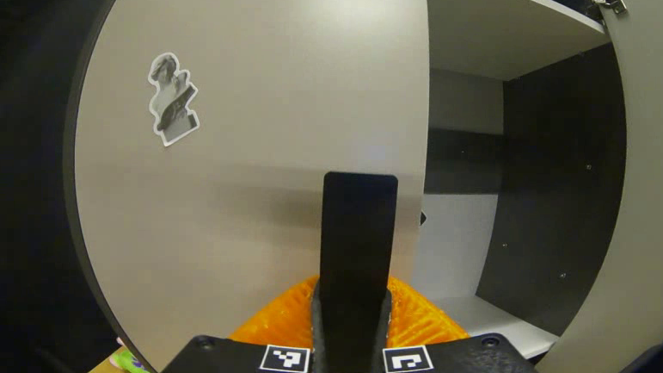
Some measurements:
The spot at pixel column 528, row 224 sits 34 centimeters from the camera.
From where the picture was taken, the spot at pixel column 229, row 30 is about 13 centimeters away.
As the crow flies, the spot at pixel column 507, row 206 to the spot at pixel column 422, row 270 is 20 centimeters.
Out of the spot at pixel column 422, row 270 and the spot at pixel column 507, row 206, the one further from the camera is the spot at pixel column 422, row 270.
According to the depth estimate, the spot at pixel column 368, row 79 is 13 centimeters from the camera.
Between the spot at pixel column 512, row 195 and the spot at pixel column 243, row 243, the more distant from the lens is the spot at pixel column 512, row 195.
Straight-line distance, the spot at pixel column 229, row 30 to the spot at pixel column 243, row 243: 14 centimeters.
